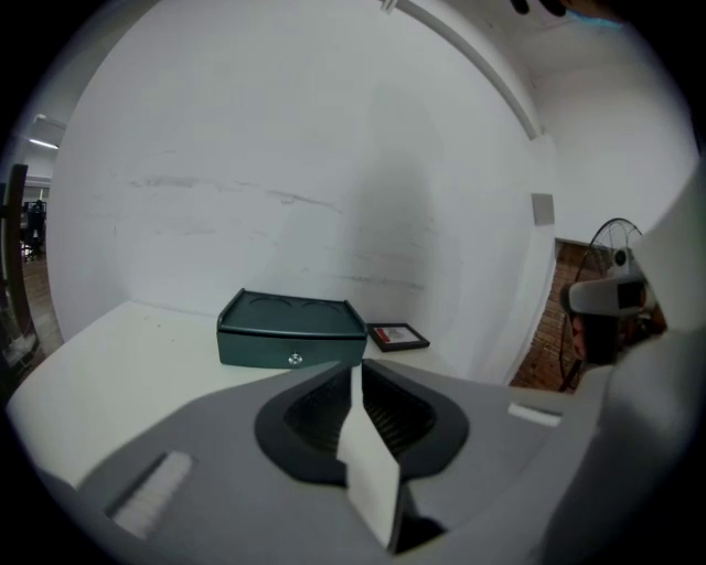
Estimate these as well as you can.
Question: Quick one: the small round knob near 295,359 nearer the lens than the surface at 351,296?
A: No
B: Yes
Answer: B

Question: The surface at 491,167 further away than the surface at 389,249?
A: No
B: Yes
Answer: B

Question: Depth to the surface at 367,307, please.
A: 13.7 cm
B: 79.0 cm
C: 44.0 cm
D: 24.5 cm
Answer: C

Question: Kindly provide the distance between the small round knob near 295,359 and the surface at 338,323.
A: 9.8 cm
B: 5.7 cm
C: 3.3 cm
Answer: A

